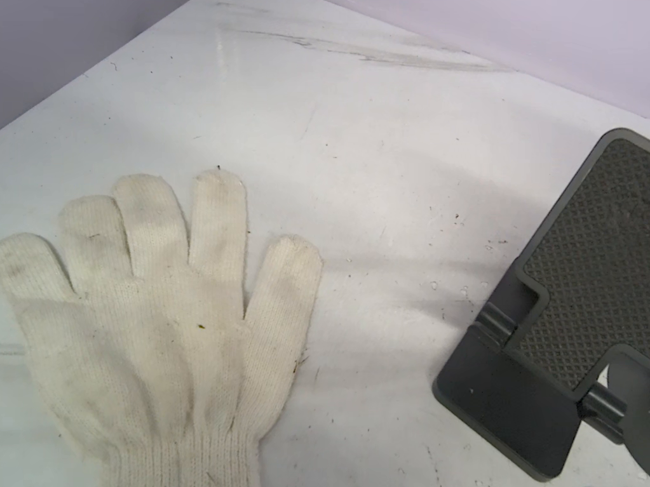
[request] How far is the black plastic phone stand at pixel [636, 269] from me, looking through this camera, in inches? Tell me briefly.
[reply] Roughly 6.1 in.
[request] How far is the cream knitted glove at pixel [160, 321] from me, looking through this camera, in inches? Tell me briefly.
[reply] Roughly 8.6 in.
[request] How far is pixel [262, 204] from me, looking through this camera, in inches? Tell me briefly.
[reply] Roughly 11.1 in.
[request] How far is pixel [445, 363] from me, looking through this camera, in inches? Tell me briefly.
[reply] Roughly 8.8 in.
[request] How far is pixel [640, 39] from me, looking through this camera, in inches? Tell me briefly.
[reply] Roughly 15.6 in.
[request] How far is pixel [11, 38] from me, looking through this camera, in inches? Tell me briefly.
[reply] Roughly 13.6 in.
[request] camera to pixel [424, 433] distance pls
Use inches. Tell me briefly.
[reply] 7.8 in.
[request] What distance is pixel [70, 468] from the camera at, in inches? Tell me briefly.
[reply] 7.1 in, roughly.
